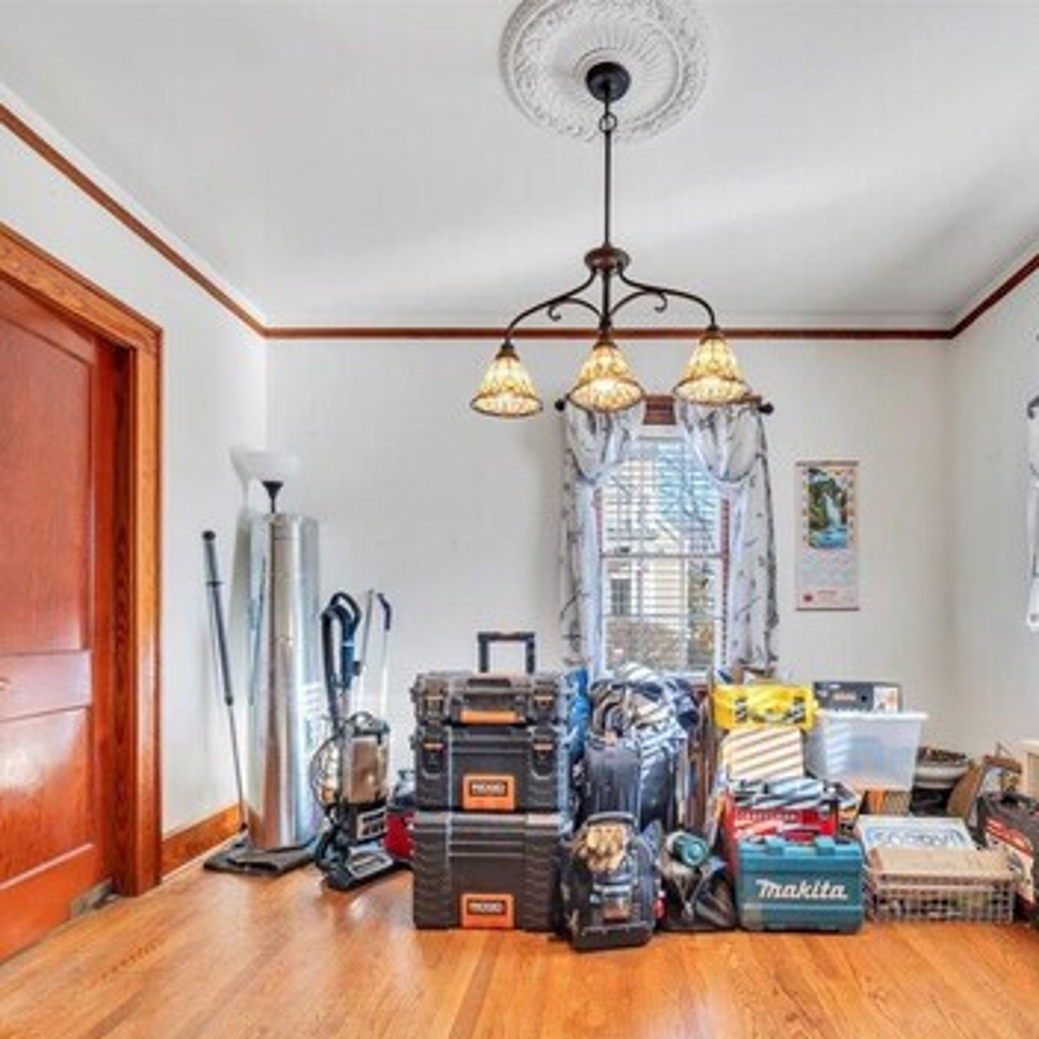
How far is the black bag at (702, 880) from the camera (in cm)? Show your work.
Edge pixels: (690, 831), (690, 930)
True span ≈ 34.8 cm
Apparent span = 930 - 831 = 99 px
Focal length ≈ 770 px
Depth = focal length × true span / apparent span = 770 × 34.8 / 99 = 270.7 cm
